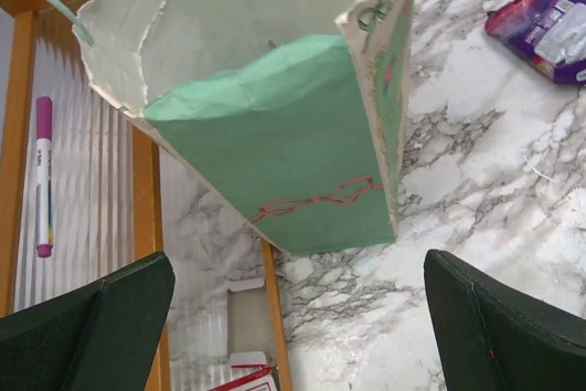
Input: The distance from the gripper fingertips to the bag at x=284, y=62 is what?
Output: approx 10.7 cm
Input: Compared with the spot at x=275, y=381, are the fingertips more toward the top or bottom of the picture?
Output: top
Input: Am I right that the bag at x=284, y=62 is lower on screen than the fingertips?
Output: no
